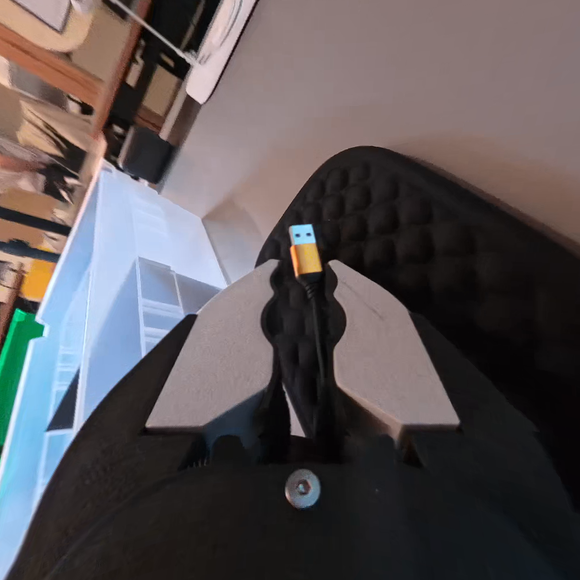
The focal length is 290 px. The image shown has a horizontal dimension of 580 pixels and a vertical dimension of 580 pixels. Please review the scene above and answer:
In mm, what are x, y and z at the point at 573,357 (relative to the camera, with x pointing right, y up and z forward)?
(76, -18, 75)

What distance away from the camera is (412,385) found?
70 mm

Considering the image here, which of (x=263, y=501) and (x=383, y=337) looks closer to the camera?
(x=263, y=501)

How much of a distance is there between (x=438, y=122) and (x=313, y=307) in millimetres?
113

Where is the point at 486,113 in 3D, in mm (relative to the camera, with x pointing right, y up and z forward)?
(89, 80, 127)

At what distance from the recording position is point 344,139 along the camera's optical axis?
0.634 ft

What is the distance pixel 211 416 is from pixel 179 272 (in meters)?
0.176

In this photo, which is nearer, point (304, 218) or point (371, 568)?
point (371, 568)

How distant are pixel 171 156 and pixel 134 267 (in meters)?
0.390

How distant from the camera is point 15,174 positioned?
2.109 metres

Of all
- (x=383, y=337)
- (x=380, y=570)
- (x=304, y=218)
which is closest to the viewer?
(x=380, y=570)

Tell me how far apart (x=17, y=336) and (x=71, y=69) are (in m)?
2.301

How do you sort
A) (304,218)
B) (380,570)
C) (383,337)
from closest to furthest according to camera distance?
(380,570) → (383,337) → (304,218)

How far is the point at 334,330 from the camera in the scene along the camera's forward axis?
0.351ft

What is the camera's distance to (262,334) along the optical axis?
8.7 cm

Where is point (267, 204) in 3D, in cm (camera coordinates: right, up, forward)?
(-1.8, 7.2, 24.6)

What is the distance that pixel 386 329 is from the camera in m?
0.087

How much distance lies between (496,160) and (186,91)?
565mm

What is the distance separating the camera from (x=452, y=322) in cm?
9.9

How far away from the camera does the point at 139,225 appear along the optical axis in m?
0.236

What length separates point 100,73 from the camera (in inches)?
97.06

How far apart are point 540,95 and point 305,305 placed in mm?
134

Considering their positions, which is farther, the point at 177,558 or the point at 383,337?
the point at 383,337
